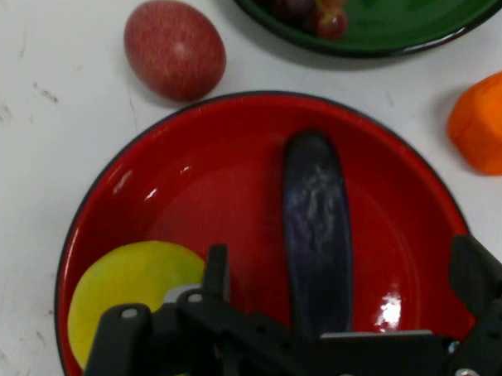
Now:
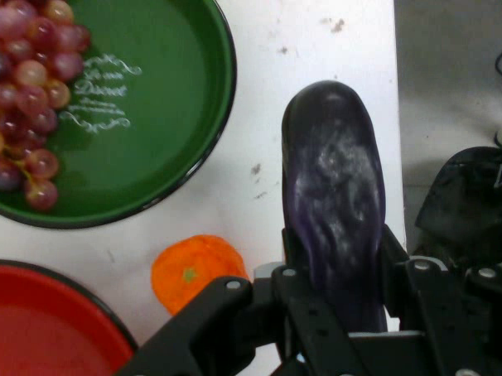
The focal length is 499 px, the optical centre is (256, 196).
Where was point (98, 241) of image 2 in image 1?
[375, 84]
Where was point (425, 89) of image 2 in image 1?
out of view
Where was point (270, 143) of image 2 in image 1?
out of view
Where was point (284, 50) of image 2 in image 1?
out of view
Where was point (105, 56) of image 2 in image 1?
out of view
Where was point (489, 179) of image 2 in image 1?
out of view
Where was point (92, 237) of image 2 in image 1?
[368, 79]
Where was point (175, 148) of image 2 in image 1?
out of view
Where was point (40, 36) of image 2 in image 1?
out of view
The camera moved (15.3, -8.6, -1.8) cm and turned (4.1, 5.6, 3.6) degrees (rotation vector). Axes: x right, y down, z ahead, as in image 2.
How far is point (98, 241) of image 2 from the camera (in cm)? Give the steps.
Same point in image 1: (375, 84)
Lens distortion: small
Without the rotation = (375, 84) rotated by (-4.1, -5.6, -3.6) degrees = (317, 117)
Shift in x = 317 - 98 = 219 px
Pixels from centre = 317 - 256 = 61 px
Depth = (focal length × move right - pixels from centre × move ahead) / shift = (499 × 15.3 - 61 × (-1.8)) / 219 = (7634.7 - (-109.8)) / 219 = 7744.5 / 219 = 35.4 cm
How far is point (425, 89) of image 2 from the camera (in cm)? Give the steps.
Same point in image 1: out of view, so can't triangulate
Depth ≈ 92.9 cm
